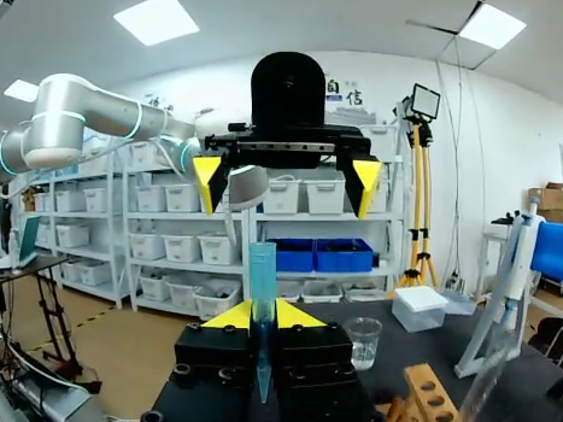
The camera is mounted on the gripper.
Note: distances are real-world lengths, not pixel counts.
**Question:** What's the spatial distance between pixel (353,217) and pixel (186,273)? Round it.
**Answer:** 161 centimeters

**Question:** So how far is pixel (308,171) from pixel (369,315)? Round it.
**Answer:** 171 centimeters

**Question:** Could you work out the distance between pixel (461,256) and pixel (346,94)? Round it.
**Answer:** 206 centimeters

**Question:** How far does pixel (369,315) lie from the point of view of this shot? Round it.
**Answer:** 59 centimeters

